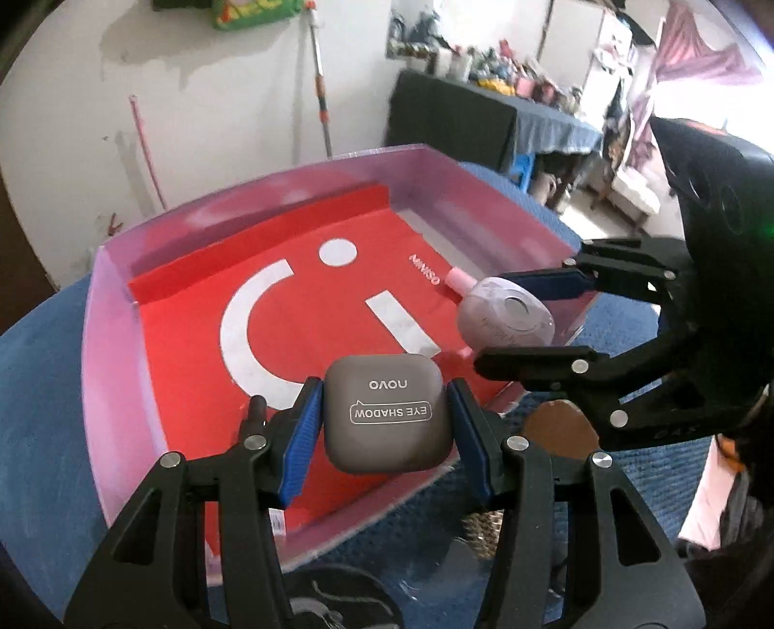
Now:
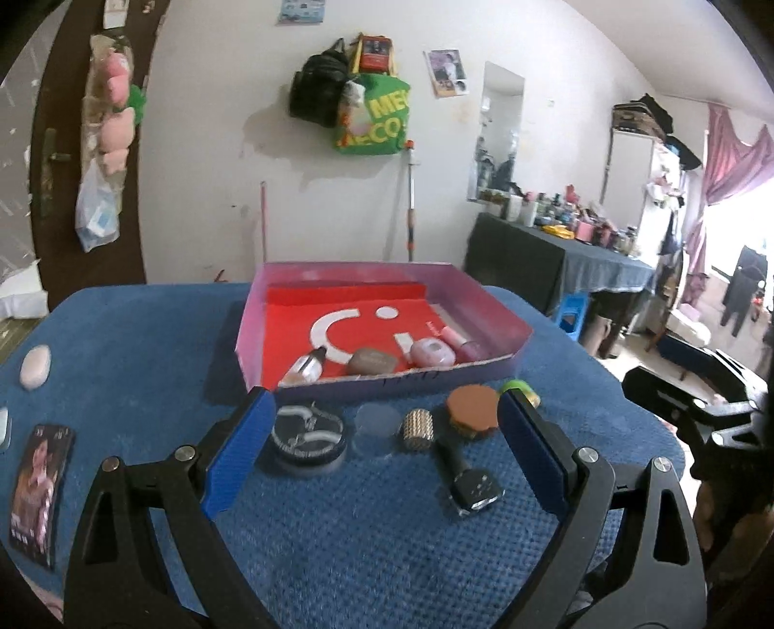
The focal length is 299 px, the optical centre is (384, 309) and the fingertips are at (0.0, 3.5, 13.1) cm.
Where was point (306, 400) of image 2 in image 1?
[301, 583]
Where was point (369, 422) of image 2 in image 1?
[433, 576]
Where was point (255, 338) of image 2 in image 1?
[128, 404]
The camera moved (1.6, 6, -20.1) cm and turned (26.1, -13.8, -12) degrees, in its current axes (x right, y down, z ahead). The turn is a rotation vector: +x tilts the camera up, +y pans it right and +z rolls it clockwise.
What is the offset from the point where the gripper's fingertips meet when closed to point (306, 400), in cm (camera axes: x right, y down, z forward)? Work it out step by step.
Match in image 1: (301, 583)
Lens distortion: too large to triangulate
Depth ≈ 23.8 cm
Right of the camera ≈ -6.6 cm
Down from the camera ≈ 7.7 cm
From the fingertips = (right, down, depth) − fingertips = (-6.6, 7.7, 23.8) − (0.0, 3.5, 13.1) = (-6.6, 4.2, 10.7) cm
Is that point where the fingertips would close? no
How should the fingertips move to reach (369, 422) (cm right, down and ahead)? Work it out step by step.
Match in image 1: (433, 576)
Lens distortion: too large to triangulate
Depth ≈ 22.3 cm
Right of the camera ≈ -1.1 cm
Down from the camera ≈ 8.9 cm
From the fingertips = (right, down, depth) − fingertips = (-1.1, 8.9, 22.3) − (0.0, 3.5, 13.1) = (-1.1, 5.4, 9.2) cm
Is that point where the fingertips would close? no
